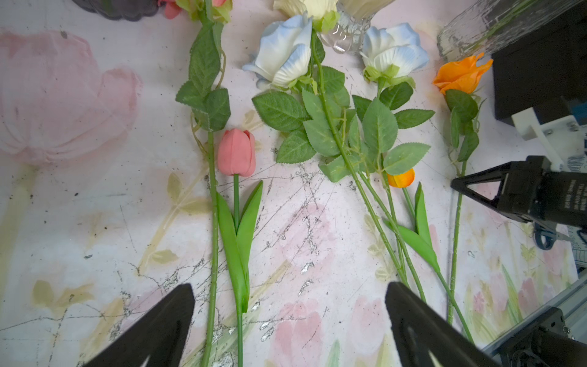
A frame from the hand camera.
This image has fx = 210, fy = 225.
gripper cam: up or down to line up with the pink tulip @ column 237, row 144?
up
left or right of the jaws: the pink tulip @ column 237, row 144
left
How close are the fingertips to the thin green flower stem @ column 459, row 202, distance-wise? A rough figure will do.
0.37 metres
How far must the jaws travel forward to reach the level of the pink tulip @ column 237, row 144? A rough figure will do.
0.12 metres
